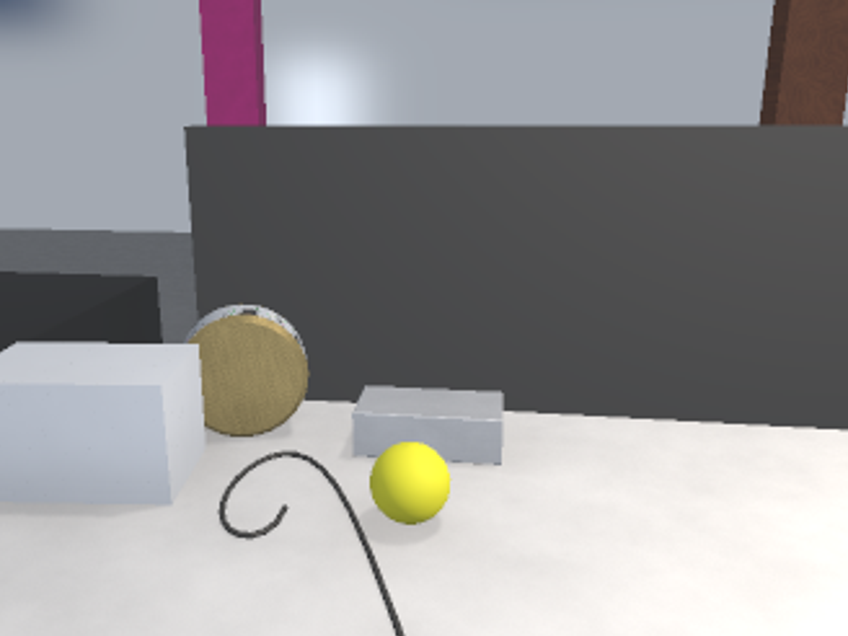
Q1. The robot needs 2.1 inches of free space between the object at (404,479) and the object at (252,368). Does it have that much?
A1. Yes.

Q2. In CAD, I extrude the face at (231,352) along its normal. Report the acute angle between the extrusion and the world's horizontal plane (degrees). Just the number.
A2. 0

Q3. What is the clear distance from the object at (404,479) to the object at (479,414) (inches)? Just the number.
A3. 2.0

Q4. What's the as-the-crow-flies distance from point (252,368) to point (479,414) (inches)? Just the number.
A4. 5.9

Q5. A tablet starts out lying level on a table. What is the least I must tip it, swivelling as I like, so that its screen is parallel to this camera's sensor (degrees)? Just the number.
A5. 75

